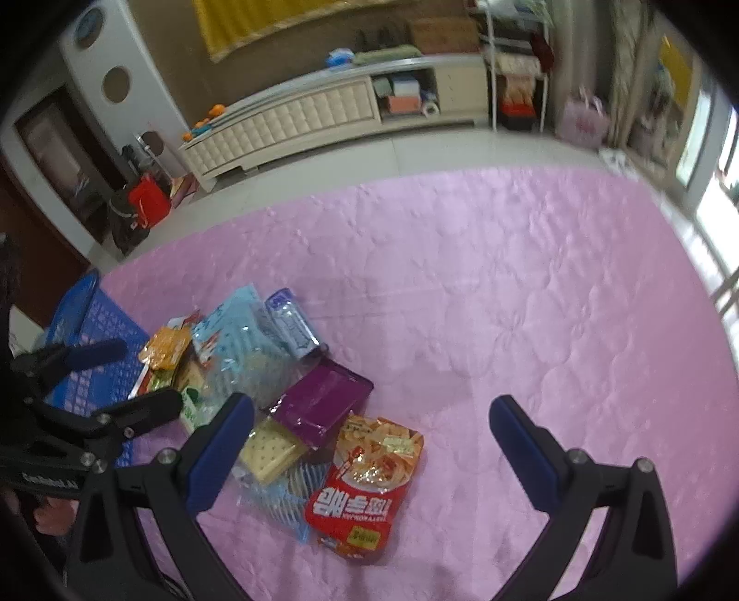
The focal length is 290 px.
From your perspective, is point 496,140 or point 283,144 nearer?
point 496,140

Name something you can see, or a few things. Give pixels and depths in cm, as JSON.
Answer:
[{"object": "red bucket", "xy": [148, 199], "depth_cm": 129.2}, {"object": "red noodle-snack bag", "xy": [370, 481], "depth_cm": 15.6}, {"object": "long cream cabinet", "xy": [300, 120], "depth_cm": 110.6}, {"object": "pink cover", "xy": [531, 301], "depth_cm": 21.6}]

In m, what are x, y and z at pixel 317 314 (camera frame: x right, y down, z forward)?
(-0.049, 0.000, 0.258)

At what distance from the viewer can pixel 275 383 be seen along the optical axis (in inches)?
8.13

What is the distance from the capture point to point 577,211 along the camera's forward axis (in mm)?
253

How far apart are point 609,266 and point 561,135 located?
132.3 centimetres

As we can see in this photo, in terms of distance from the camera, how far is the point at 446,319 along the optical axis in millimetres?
227

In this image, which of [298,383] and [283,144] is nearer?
[298,383]

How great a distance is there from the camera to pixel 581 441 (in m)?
0.151

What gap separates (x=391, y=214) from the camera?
30.2 cm

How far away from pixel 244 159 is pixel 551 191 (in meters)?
1.486

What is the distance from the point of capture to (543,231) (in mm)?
248

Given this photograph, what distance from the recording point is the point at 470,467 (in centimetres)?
16.7

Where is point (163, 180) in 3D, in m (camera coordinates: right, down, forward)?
(-1.409, -0.907, 1.393)

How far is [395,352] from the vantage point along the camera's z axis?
224mm

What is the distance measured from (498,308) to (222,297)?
0.291 m

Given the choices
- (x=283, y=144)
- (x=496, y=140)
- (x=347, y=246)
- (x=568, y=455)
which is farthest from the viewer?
(x=283, y=144)

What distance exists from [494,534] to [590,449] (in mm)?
94
